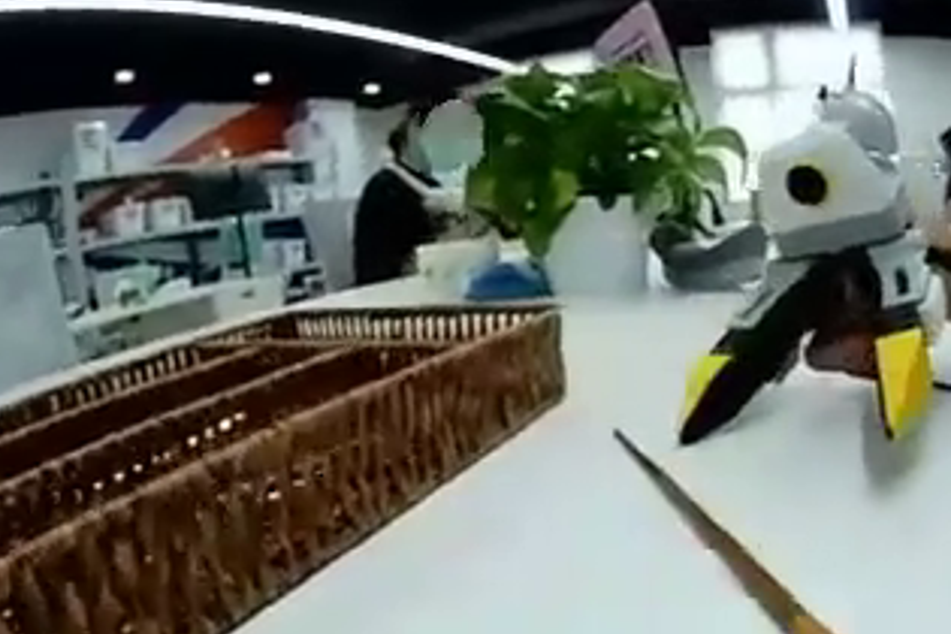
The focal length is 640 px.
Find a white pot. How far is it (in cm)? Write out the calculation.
Location: (599, 252)
Edges: (550, 247), (647, 247)
Span in the image = 647 - 550 = 97 px
Real span: about 12.2 cm
Depth = focal length * real span / span in the image = 640 * 12.2 / 97 = 80.5 cm
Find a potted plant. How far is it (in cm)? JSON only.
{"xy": [605, 152], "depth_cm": 69.7}
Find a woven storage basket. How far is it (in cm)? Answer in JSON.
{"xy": [76, 544], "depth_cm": 12.8}
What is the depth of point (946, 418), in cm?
26.7
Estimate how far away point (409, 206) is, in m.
1.596
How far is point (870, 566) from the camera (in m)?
0.164
